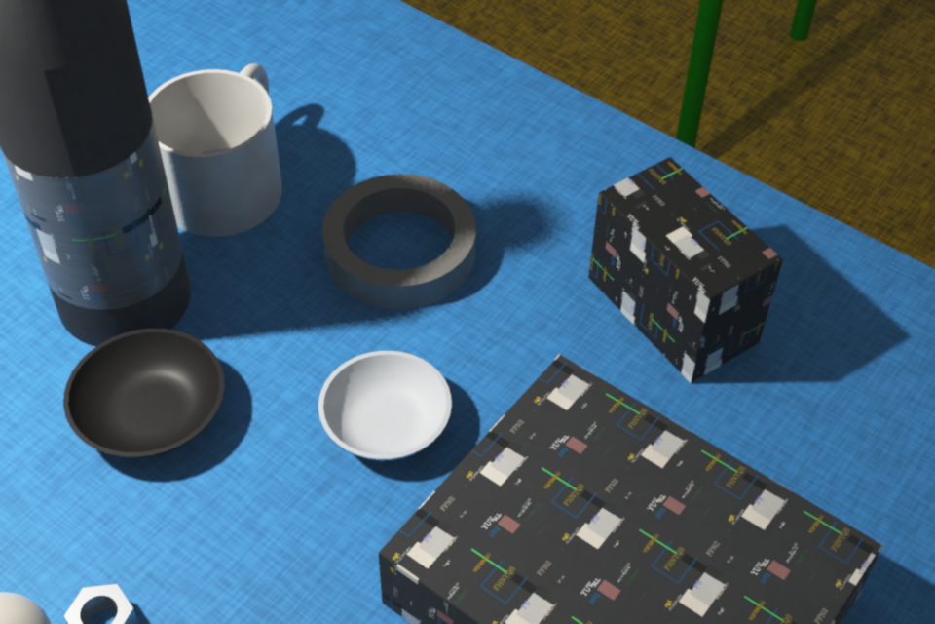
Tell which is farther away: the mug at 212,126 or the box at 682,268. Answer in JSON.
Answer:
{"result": "mug"}
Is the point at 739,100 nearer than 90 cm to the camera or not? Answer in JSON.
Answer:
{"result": false}
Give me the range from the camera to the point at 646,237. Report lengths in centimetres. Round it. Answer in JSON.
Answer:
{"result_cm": 83}
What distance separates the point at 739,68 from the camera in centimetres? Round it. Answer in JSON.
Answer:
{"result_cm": 204}
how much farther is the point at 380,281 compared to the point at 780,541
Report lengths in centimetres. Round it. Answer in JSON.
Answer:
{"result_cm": 16}
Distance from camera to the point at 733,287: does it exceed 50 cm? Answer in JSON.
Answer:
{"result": true}
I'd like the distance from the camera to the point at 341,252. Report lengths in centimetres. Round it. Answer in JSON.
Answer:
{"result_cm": 90}
